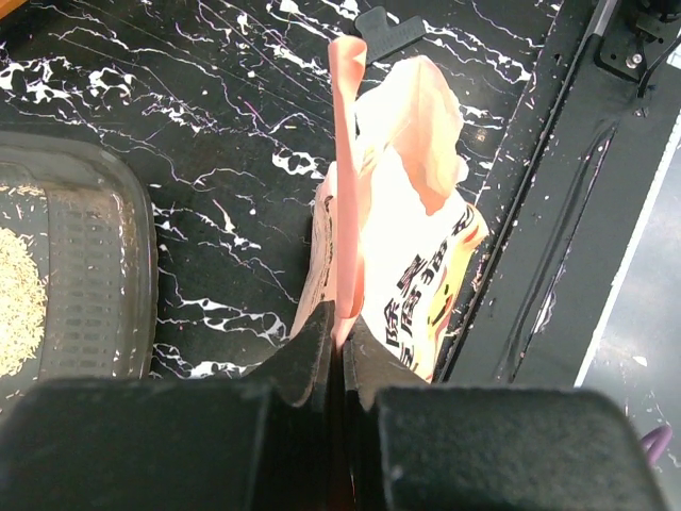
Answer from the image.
### is the spot at pixel column 87, row 223 nearer to camera compared to the spot at pixel column 211, row 141
yes

### Going by depth from the camera, is the spot at pixel column 57, row 163 the nearer one relative to the spot at pixel column 158, row 372?
yes

### Order the spot at pixel column 173, row 236 and the spot at pixel column 126, row 221 by distance to the camera: which is closest?
spot at pixel column 126, row 221

### What's the depth to the spot at pixel column 28, row 153 in cm? Digits only.
30

### I need the actual distance from the spot at pixel column 158, row 372 to the spot at pixel column 87, row 223, not the on-screen one. Answer in cm. Digits only.
15

